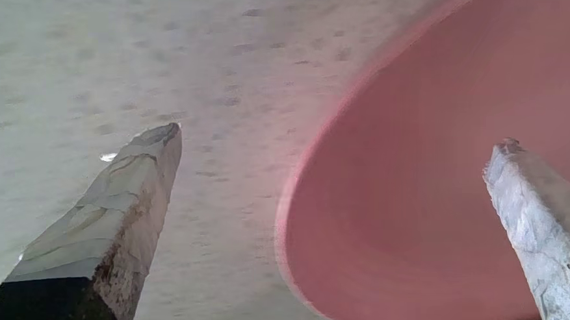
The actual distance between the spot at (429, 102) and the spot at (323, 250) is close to 8.7 centimetres.
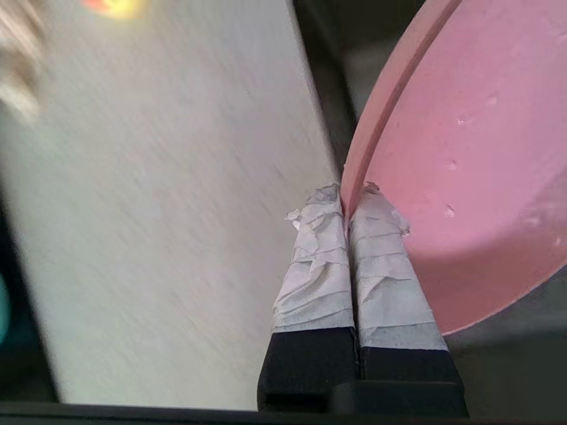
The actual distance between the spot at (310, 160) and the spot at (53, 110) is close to 22.9 centimetres.
